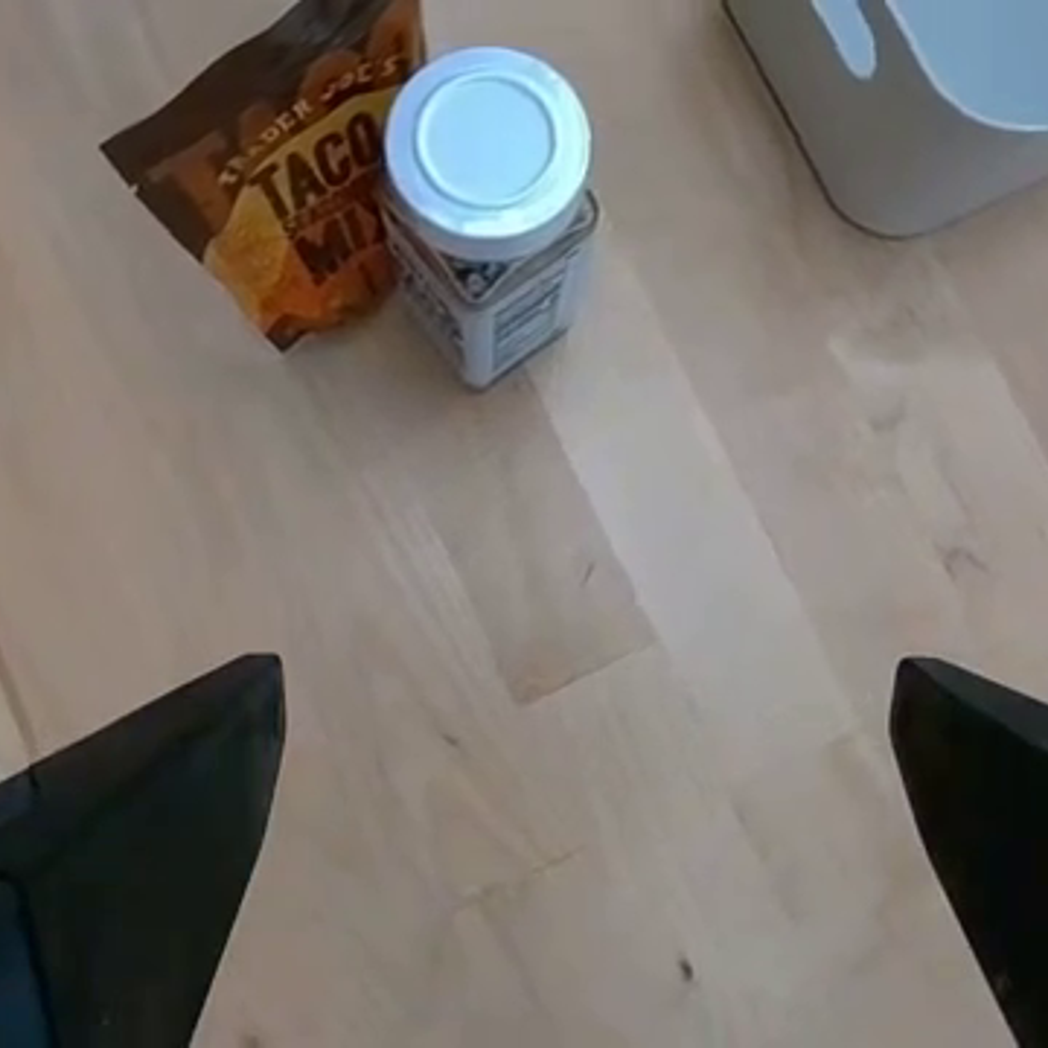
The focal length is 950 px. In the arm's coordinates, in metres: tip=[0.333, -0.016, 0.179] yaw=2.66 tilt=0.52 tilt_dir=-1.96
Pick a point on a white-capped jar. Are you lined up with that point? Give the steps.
White-capped jar: at (490, 205)
Spot straight below the gripper: (562, 681)
Offset right in the image ≈ -0.017 m
Offset up in the image ≈ 0.099 m
Image right, in the arm's axes = (cos(yaw), sin(yaw)) = (cos(2.66), sin(2.66)) = (-0.886, 0.463)
Image up, in the arm's axes = (-sin(yaw), cos(yaw)) = (-0.463, -0.886)
Move = offset right * image right + offset up * image up = -0.017 * (-0.886, 0.463) + 0.099 * (-0.463, -0.886) = (-0.031, -0.096) m
Target = tip + move = (0.333, -0.016) + (-0.031, -0.096) = (0.302, -0.112) m
Length of the move = sqrt((-0.031)^2 + (-0.096)^2) = 0.101 m
Lined up (within 0.02 m)? 0.101 >= 0.02, so no
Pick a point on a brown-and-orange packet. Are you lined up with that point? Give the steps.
Brown-and-orange packet: at (251, 161)
Spot straight below the gripper: (562, 681)
Offset right in the image ≈ -0.072 m
Offset up in the image ≈ 0.116 m
Image right, in the arm's axes = (cos(yaw), sin(yaw)) = (cos(2.66), sin(2.66)) = (-0.886, 0.463)
Image up, in the arm's axes = (-sin(yaw), cos(yaw)) = (-0.463, -0.886)
Move = offset right * image right + offset up * image up = -0.072 * (-0.886, 0.463) + 0.116 * (-0.463, -0.886) = (0.010, -0.136) m
Target = tip + move = (0.333, -0.016) + (0.010, -0.136) = (0.343, -0.152) m
Length of the move = sqrt(0.010^2 + (-0.136)^2) = 0.136 m
Lined up (within 0.02 m)? 0.136 >= 0.02, so no
